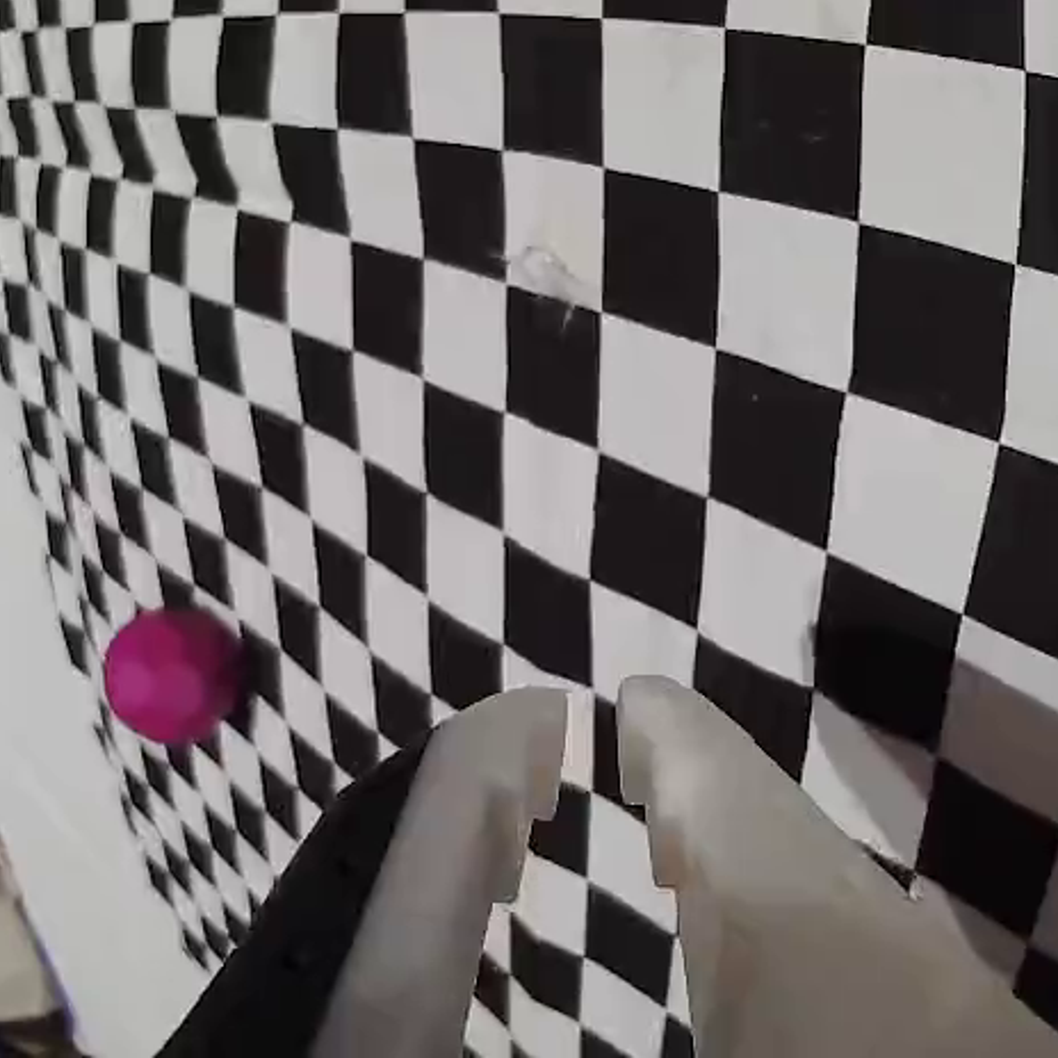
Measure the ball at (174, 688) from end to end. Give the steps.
True size ~ 3.3 cm
Endpoints: (174, 609), (174, 746)
Size in pixels = 746 - 609 = 137 px
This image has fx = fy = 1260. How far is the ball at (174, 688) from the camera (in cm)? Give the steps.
Depth = focal length * true size / size in pixels = 1260 * 3.3 / 137 = 30.4 cm
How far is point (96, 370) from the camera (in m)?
0.309
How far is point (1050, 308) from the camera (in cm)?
11.4
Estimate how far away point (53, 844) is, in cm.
54.5
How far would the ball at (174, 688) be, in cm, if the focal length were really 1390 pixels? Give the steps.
Depth = focal length * true size / size in pixels = 1390 * 3.3 / 137 = 33.5 cm
